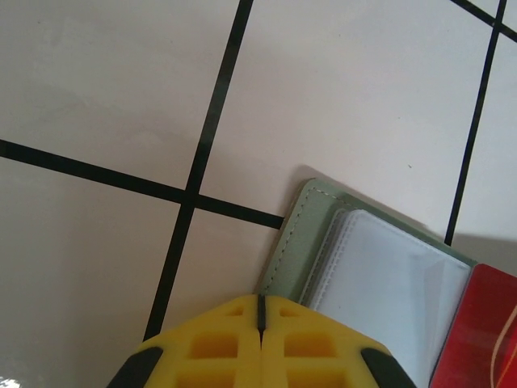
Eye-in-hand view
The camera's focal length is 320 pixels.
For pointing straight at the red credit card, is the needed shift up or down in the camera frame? down
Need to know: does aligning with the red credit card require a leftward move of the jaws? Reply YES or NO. NO
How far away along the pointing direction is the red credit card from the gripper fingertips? 0.6 cm
